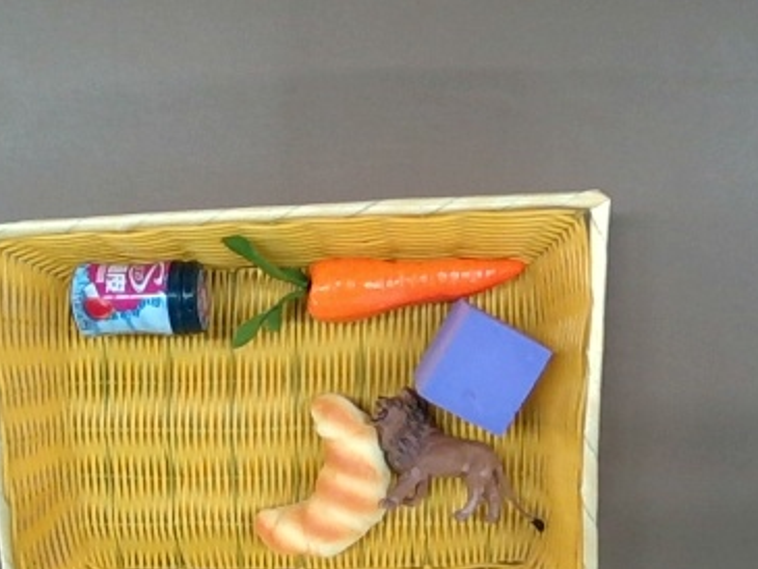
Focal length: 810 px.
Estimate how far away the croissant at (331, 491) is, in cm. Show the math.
Actual span: about 10.3 cm
Edge pixels: (302, 554), (367, 417)
Apparent span = sqrt((367 - 302)^2 + (554 - 417)^2) = 152 px
Distance = focal length * actual span / apparent span = 810 * 10.3 / 152 = 54.9 cm
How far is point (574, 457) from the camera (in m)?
0.488
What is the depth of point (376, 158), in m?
0.530
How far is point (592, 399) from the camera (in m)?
0.471
